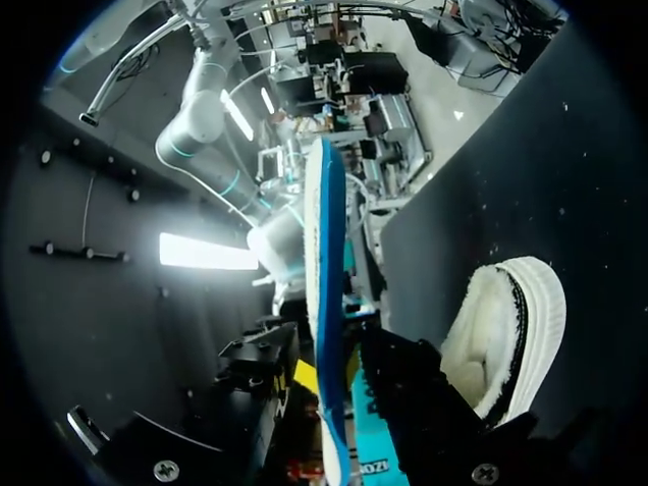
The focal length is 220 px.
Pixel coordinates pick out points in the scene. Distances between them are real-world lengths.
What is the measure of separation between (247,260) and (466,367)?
12.105ft

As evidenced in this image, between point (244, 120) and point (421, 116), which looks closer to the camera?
point (421, 116)

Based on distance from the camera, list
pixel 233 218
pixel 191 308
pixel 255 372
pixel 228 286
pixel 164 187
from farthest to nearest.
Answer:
1. pixel 233 218
2. pixel 228 286
3. pixel 191 308
4. pixel 164 187
5. pixel 255 372

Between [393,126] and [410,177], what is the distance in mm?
576

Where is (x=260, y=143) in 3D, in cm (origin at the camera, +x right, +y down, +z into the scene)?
(-190.8, -297.8, 573.5)

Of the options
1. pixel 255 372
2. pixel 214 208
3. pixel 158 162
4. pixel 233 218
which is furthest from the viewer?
pixel 233 218

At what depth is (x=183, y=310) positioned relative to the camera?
8.498 feet

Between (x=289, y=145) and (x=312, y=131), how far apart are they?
1.277 feet

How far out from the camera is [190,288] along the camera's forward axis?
2.802 meters

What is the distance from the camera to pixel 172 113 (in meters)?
2.672

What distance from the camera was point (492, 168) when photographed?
131 mm

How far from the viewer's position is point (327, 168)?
77mm

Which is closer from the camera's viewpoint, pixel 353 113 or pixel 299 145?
pixel 299 145

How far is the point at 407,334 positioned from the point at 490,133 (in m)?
0.494

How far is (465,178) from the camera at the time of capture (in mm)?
178

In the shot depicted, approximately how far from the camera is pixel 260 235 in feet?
1.172

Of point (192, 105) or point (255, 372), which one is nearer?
point (255, 372)

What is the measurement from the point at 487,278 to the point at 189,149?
0.573m

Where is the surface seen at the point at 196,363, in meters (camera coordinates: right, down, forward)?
(-1.994, 1.812, 2.500)

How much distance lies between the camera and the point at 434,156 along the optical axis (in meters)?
1.480

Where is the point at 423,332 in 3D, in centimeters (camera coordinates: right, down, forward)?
(19.2, 17.4, 36.1)

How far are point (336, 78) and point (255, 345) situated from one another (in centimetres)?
252.0

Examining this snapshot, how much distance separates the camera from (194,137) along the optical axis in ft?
1.235
